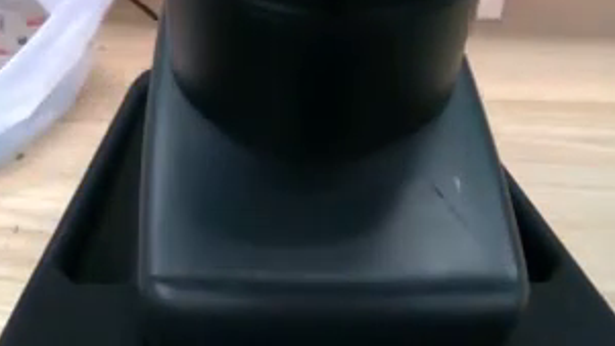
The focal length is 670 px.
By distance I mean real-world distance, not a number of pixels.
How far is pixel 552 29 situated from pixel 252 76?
485 mm

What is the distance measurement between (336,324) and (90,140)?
35.5 centimetres

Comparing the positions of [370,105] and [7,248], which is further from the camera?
[7,248]

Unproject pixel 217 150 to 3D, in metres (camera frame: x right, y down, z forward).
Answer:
(-0.011, -0.003, 0.077)

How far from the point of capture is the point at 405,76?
0.07 metres

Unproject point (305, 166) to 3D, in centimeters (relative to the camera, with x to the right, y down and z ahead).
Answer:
(-0.1, -0.1, 7.7)

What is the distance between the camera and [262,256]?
0.07 m

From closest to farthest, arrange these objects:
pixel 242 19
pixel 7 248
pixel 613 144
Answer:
pixel 242 19, pixel 7 248, pixel 613 144

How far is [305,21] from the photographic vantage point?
0.06 meters

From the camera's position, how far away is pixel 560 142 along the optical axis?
1.302ft

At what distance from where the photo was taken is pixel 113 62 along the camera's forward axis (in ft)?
1.55

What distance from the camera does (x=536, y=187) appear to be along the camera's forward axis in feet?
1.20

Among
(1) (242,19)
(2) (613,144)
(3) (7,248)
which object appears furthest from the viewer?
(2) (613,144)

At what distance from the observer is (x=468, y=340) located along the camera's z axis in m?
0.07

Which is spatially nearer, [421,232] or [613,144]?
[421,232]

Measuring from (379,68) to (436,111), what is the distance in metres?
0.01

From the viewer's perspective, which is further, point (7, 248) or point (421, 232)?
point (7, 248)

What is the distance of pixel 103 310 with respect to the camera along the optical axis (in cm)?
7.7

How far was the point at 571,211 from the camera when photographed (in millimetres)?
352

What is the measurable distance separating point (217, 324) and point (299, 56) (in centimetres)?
2.8

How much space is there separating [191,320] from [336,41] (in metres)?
0.03

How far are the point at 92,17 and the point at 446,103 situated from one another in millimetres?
344

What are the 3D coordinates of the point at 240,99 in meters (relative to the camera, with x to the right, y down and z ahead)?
(-0.008, -0.008, 0.074)
